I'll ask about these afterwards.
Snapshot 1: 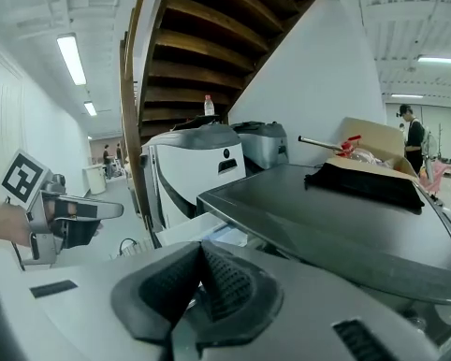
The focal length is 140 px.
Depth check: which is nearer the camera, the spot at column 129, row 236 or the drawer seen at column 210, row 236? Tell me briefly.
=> The nearer one is the drawer seen at column 210, row 236.
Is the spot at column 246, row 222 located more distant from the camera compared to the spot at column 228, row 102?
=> No.
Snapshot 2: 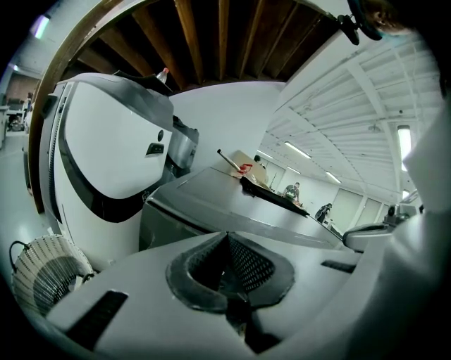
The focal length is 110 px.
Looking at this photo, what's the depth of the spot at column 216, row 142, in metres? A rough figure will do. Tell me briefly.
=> Around 1.4 m.
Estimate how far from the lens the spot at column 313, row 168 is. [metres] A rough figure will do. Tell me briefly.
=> About 4.4 m.
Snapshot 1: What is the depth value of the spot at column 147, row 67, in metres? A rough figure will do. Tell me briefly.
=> The camera is 0.8 m from the spot at column 147, row 67.
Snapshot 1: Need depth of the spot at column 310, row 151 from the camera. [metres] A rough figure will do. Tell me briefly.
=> It's roughly 1.4 m from the lens.
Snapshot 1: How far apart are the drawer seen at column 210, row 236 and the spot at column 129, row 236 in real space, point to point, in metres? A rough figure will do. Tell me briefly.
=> It's about 1.7 m.
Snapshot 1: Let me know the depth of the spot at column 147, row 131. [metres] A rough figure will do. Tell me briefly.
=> 1.5 m from the camera.
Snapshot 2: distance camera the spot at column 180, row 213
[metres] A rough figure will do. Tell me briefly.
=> 0.1 m or so.
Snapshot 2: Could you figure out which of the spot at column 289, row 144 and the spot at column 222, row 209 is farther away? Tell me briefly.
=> It would be the spot at column 289, row 144.
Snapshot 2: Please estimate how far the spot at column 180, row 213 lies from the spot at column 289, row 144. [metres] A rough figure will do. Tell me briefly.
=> About 4.2 m apart.
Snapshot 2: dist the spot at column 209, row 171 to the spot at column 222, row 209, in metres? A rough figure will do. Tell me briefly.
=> 0.3 m
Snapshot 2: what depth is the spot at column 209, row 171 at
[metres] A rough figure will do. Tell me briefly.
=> Somewhere near 0.5 m.
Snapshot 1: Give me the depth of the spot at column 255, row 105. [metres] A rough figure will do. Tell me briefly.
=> 1.6 m.
